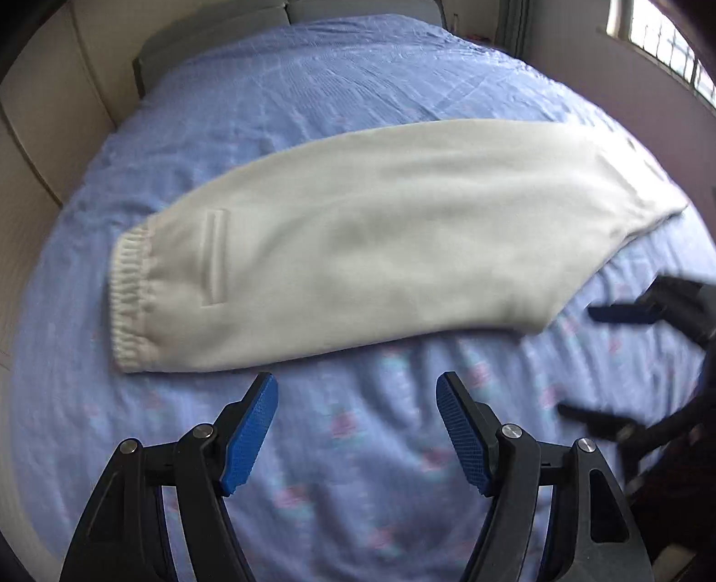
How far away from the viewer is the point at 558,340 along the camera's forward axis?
0.183m

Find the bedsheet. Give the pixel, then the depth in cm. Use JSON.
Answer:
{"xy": [360, 474], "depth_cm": 15.4}

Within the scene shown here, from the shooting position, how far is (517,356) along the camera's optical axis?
180 mm

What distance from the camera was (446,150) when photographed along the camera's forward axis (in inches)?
10.57

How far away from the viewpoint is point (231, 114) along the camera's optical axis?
396 mm

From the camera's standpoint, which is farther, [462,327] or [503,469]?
[462,327]

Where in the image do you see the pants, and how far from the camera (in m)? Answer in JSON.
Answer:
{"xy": [360, 241], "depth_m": 0.214}

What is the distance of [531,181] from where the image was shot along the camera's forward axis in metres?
0.254

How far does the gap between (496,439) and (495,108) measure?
20.20 inches

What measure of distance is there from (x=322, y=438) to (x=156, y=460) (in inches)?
4.88

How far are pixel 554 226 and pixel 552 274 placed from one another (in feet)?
0.229

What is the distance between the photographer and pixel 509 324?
0.183 m

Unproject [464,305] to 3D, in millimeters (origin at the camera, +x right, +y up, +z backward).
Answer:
(74, -10, -186)

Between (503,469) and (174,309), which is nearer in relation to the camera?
(503,469)

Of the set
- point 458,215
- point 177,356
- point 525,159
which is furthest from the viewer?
point 525,159

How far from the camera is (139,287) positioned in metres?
0.186

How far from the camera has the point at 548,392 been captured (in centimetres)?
16.5

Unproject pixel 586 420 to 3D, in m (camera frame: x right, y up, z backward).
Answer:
(0.182, -0.099, -0.148)
